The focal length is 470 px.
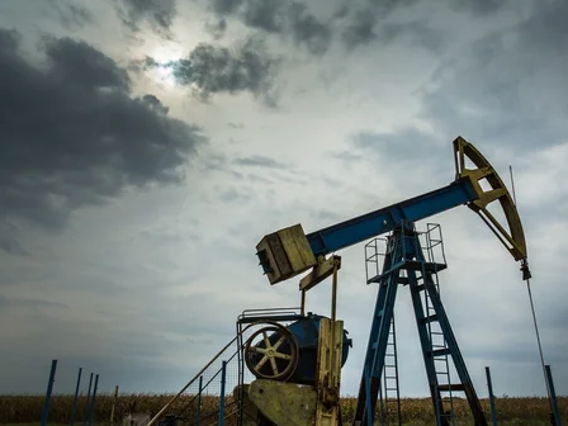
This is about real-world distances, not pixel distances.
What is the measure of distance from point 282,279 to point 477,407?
4.58 m

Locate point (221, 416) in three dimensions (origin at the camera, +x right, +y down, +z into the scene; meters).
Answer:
(-0.76, 2.49, 5.74)

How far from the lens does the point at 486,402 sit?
1098 inches

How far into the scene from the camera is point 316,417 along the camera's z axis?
278 inches

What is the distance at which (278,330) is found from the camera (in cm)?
802

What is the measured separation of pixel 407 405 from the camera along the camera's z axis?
75.3ft

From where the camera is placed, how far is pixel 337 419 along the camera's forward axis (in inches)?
291

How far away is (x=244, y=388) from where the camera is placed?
8.09 meters

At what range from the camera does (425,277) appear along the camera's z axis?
31.6 feet

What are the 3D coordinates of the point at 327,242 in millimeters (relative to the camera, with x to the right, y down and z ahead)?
(853, 585, 9064)

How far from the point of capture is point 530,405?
24.4m

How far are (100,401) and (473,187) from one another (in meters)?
16.5

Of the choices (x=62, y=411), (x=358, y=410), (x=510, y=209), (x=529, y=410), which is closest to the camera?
(x=358, y=410)

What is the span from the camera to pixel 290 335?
7857mm

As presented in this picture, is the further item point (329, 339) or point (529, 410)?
point (529, 410)

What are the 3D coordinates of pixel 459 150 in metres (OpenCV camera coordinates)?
(4.16, -1.47, 11.04)

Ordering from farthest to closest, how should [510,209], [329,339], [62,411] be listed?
[62,411], [510,209], [329,339]

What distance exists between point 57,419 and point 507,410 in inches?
745

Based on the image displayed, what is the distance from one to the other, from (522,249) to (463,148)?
279 cm

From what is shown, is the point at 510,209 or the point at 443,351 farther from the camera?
the point at 510,209

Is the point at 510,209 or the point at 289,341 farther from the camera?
the point at 510,209

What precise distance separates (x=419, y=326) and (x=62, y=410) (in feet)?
48.2

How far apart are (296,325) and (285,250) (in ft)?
4.54
